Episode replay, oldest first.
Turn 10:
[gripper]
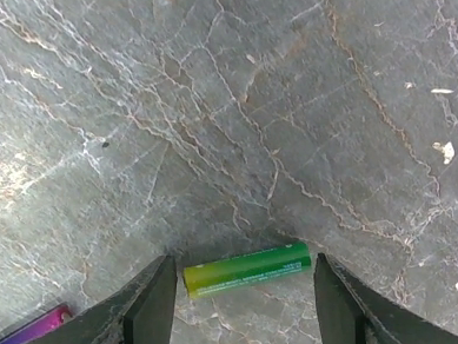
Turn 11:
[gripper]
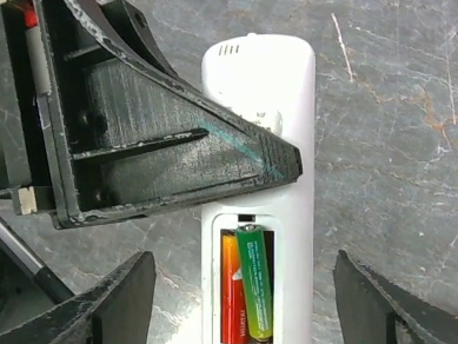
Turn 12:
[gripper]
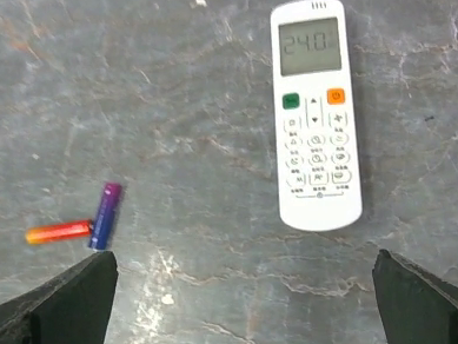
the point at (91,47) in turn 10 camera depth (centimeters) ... 12
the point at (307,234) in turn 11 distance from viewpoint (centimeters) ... 17
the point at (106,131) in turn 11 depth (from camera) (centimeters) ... 18
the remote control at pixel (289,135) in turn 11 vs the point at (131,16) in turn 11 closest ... remote control at pixel (289,135) in turn 11
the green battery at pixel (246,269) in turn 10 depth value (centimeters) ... 15
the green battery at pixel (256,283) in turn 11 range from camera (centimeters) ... 17
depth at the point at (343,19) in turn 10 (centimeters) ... 14
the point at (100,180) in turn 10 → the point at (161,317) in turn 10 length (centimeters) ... 4
